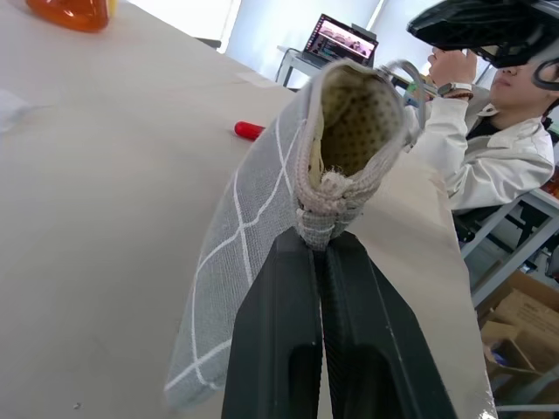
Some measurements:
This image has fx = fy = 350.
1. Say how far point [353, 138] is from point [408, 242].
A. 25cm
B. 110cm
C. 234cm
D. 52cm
A
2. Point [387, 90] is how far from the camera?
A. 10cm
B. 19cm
A
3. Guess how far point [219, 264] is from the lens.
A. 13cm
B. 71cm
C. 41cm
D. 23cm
A
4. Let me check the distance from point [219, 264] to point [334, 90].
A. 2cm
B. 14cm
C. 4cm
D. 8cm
D
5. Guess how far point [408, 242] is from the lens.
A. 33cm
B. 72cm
A
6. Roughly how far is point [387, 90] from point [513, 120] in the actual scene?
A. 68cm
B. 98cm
B
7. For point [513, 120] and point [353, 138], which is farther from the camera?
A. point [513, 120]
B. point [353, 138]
A
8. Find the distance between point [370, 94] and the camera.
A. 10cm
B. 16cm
A
